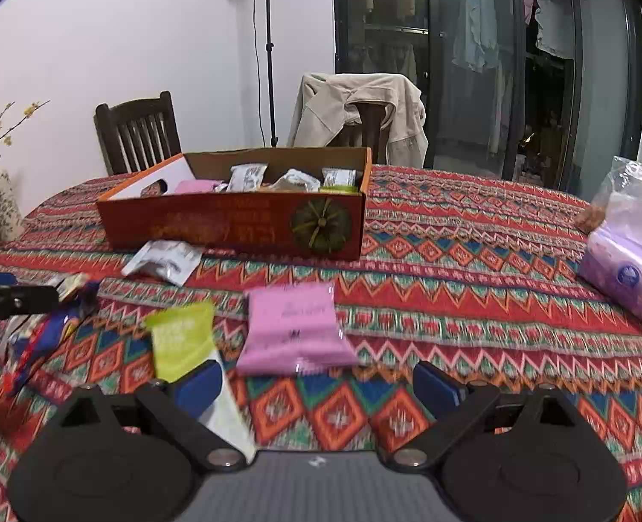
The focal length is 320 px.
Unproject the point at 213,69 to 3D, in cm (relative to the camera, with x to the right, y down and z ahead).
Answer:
(-56.5, -104.0, 140.7)

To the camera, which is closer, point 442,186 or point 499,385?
point 499,385

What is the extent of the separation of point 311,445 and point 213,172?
479 mm

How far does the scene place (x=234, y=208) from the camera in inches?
11.69

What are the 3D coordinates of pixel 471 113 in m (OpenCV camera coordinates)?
(1.171, -1.184, 2.108)

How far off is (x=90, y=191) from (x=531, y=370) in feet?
2.96

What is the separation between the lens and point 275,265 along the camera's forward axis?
1.004 ft

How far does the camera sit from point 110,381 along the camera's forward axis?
0.18m

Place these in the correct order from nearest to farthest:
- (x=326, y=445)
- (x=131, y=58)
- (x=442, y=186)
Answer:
(x=326, y=445), (x=442, y=186), (x=131, y=58)

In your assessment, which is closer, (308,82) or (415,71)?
(308,82)

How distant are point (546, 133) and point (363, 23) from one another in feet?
7.83

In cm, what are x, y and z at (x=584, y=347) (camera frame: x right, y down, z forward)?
(22.4, 6.7, 19.2)

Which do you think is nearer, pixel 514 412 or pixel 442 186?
pixel 514 412

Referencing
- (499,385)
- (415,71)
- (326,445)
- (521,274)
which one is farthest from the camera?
(415,71)

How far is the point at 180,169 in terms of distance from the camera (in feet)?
1.61

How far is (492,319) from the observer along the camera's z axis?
0.758 ft

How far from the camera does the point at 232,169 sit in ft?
1.63

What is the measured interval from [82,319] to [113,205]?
147 mm

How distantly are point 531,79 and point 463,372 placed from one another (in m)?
3.65

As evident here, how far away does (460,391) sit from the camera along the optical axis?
0.09m

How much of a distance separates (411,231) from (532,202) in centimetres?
31.8

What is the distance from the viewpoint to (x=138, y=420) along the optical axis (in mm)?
74

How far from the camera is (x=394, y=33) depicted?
2.14 m
